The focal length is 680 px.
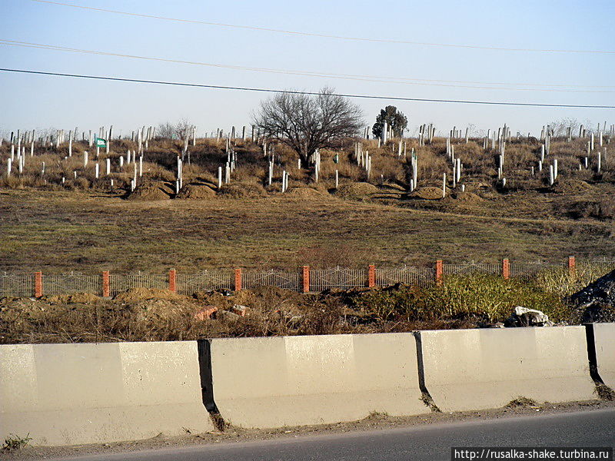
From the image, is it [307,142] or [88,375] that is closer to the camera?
[88,375]

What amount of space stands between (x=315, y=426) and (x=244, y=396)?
0.81m

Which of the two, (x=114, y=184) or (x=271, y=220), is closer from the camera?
(x=271, y=220)

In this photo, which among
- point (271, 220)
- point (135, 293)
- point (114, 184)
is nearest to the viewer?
point (135, 293)

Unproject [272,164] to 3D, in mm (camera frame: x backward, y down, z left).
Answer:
(-64938, -6317, 3323)

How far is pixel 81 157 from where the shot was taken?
246 ft

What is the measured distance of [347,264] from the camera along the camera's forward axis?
33719 millimetres

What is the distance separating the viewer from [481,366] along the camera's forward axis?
25.8 ft

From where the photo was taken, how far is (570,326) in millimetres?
8500

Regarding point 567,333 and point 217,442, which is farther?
point 567,333

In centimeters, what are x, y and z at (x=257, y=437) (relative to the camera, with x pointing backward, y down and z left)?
(-671, 204, 49)

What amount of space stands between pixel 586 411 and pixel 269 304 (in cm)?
826

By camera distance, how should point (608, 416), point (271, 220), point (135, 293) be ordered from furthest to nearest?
point (271, 220) > point (135, 293) > point (608, 416)

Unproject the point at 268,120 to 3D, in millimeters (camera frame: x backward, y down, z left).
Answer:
(-72625, -11721, 4125)

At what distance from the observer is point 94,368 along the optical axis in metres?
6.54

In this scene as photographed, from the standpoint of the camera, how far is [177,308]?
13719 mm

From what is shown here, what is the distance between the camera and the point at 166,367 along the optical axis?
677 centimetres

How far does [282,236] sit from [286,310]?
32.0 metres

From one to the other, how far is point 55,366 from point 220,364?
5.12 feet

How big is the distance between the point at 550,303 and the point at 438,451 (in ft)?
22.4

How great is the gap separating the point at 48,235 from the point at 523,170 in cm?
4476

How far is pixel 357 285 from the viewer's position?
2845cm

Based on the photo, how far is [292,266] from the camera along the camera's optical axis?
33.3 metres
